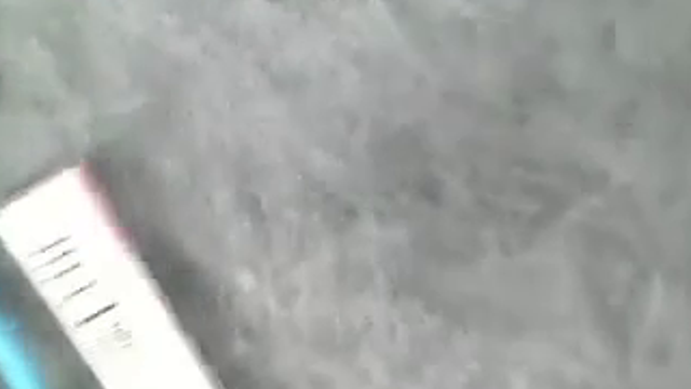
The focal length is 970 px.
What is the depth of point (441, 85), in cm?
17.6
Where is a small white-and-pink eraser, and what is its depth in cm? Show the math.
Pixel: (117, 333)
Opposite edges: (80, 353), (167, 301)
Apparent size = sqrt((167 - 80)**2 + (353 - 301)**2) = 101 px
Actual size ~ 1.9 cm
Depth = focal length * actual size / apparent size = 970 * 1.9 / 101 = 18.2 cm
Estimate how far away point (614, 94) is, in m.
0.177
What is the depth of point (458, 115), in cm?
17.8
